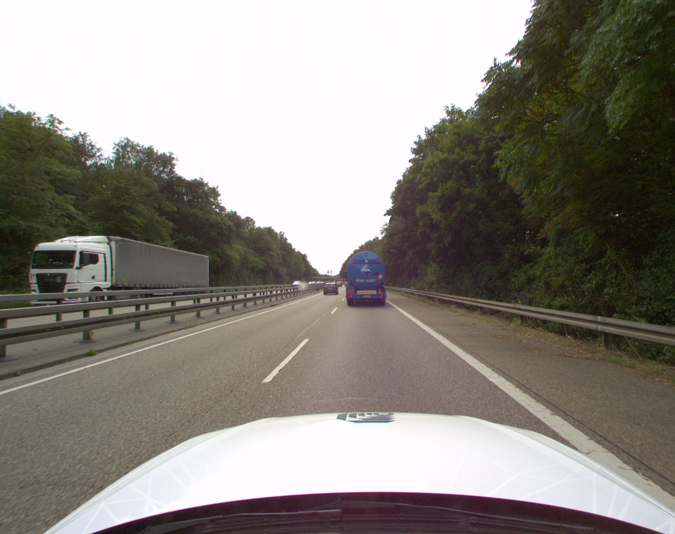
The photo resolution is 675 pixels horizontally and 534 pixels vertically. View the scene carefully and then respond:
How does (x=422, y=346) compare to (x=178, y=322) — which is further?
(x=178, y=322)

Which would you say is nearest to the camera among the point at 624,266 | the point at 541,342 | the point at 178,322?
the point at 541,342

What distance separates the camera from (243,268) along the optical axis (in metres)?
74.3

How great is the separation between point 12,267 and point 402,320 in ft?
89.5

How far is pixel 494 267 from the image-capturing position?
19746mm

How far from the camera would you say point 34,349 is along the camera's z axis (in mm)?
8037

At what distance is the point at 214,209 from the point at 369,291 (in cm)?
4764

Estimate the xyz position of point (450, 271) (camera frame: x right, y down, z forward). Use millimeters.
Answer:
(9989, 463, 29923)

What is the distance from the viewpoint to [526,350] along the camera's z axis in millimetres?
7220

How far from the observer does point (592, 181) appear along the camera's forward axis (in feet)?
33.9

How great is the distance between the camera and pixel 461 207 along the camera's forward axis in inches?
779

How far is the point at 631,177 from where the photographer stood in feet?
29.5

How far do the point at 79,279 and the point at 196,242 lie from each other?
101 ft

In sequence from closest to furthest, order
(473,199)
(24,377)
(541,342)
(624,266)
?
(24,377), (541,342), (624,266), (473,199)

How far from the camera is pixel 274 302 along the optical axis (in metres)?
26.7

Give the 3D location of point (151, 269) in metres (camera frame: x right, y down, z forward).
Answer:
(-12.87, 0.24, 25.35)

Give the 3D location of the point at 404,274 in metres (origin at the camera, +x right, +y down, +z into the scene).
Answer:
(11.27, 1.21, 56.78)

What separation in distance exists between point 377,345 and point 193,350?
4.30 metres

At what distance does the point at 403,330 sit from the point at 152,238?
3671 cm

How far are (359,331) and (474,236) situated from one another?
499 inches

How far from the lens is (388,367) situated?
6.11 metres

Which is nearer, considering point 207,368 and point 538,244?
point 207,368

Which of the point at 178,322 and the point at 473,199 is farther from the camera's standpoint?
the point at 473,199
